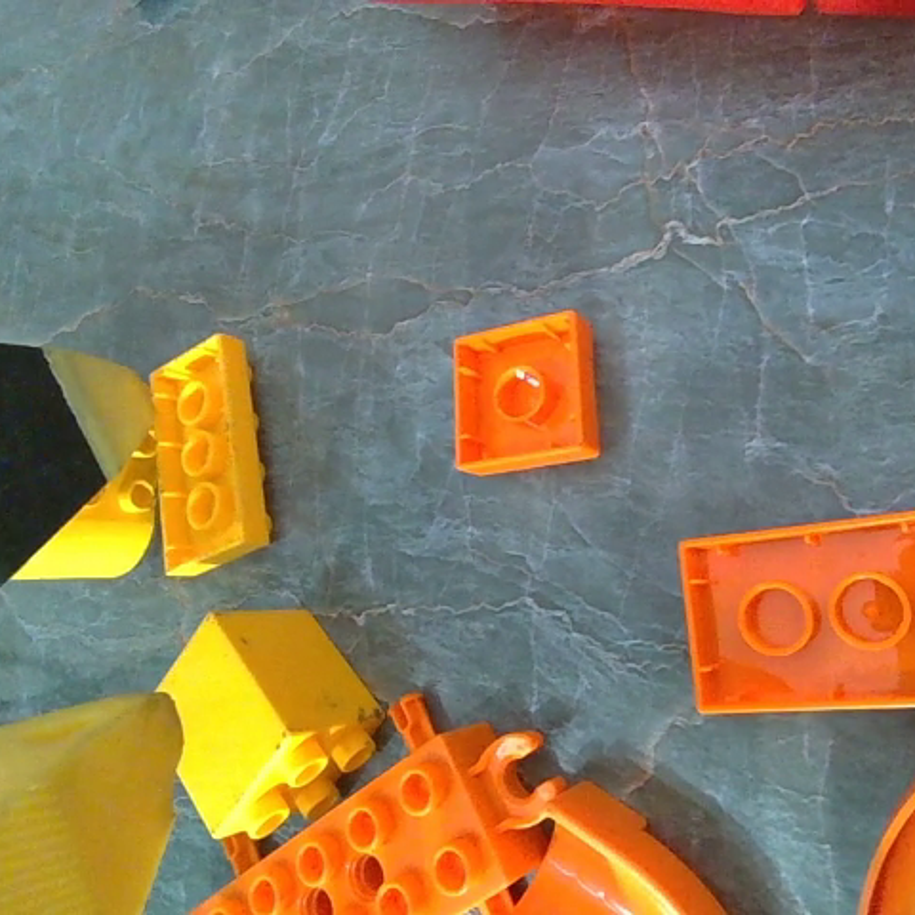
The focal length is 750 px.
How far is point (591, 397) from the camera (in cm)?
16.3
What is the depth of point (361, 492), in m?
0.199
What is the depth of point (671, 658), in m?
0.153
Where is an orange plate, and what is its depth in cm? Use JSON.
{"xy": [914, 877], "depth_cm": 12.0}
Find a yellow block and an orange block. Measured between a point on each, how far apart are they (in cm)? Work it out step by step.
Yellow block: at (277, 713), depth ≈ 15.8 cm
Orange block: at (914, 609), depth ≈ 12.5 cm
Difference in the image plane ≈ 12.4 cm
Depth difference = 15.8 − 12.5 = 3.3 cm
Distance = √(difference in the image plane² + depth difference²) = √(12.4² + 3.3²) = 12.8 cm
